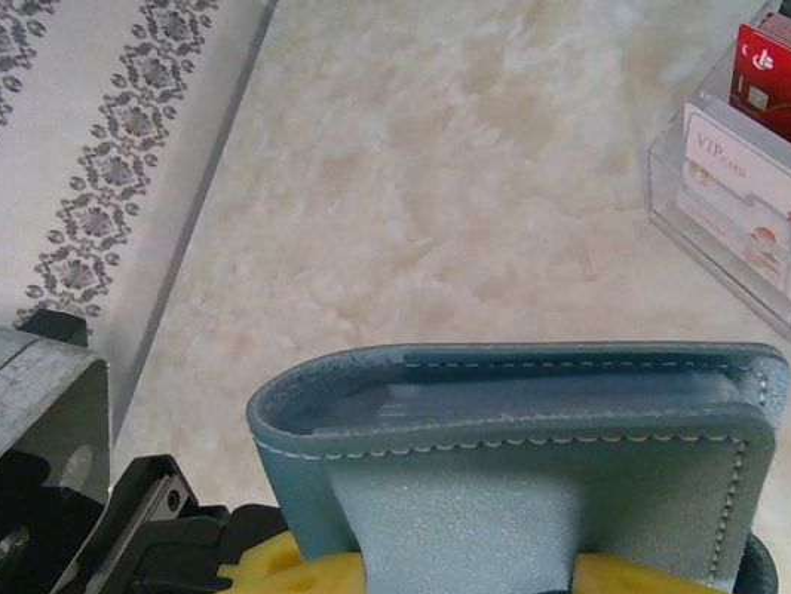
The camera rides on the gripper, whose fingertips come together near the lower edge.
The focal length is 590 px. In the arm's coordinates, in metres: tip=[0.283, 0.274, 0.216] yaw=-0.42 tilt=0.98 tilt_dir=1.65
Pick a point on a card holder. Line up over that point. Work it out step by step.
Card holder: at (474, 467)
Going straight down, the gripper lands at: (477, 583)
Error right in the image ≈ 0.011 m
Error up in the image ≈ 0.016 m
Image right, in the arm's axes = (cos(yaw), sin(yaw)) = (cos(-0.42), sin(-0.42)) = (0.913, -0.408)
Image up, in the arm's axes = (-sin(yaw), cos(yaw)) = (0.408, 0.913)
Move = error right * image right + error up * image up = 0.011 * (0.913, -0.408) + 0.016 * (0.408, 0.913) = (0.017, 0.010) m
New position = tip + move = (0.283, 0.274) + (0.017, 0.010) = (0.300, 0.284) m
Length of the move = sqrt(0.017^2 + 0.010^2) = 0.01972 m
Lined up before moving (within 0.02 m)? 0.01972 < 0.02, so yes
